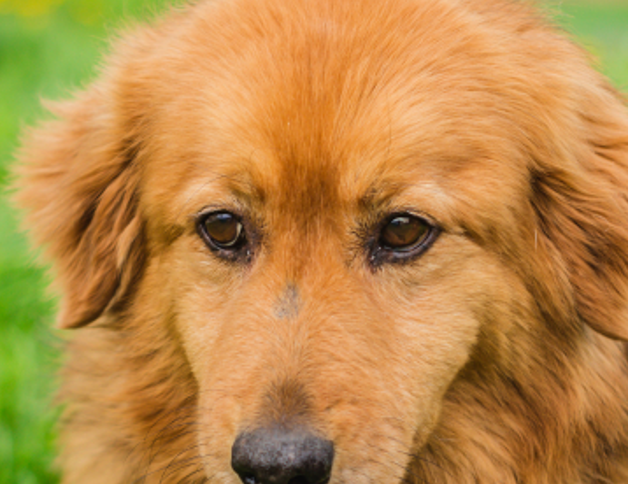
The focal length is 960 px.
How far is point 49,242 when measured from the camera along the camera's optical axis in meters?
2.40

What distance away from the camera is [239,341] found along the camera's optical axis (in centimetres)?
185

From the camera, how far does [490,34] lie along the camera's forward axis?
6.90 feet

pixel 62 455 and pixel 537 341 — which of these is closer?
pixel 537 341

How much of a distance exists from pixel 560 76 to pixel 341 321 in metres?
0.76

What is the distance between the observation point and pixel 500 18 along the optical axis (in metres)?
2.18

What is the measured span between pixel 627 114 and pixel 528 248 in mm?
431

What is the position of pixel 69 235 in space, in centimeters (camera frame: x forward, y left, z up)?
(237, 60, 1)

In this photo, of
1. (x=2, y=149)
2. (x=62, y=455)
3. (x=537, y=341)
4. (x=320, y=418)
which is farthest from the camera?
(x=2, y=149)

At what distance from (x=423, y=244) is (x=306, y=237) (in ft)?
0.78

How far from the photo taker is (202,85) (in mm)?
2093

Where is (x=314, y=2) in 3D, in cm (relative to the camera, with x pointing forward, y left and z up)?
(207, 0, 51)

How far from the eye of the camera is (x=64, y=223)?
7.78 feet

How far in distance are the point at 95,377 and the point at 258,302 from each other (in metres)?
0.68

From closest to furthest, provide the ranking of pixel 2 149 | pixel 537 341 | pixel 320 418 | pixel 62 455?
pixel 320 418 → pixel 537 341 → pixel 62 455 → pixel 2 149

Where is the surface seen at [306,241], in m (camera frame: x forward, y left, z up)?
(1.93, 0.02, 0.00)

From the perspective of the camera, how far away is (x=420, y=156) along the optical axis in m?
1.92

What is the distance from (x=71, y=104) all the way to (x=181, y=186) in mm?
649

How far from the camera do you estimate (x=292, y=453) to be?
1635mm

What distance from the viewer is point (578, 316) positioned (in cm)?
202

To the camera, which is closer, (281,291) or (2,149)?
(281,291)

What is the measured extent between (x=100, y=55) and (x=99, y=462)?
1.10 m
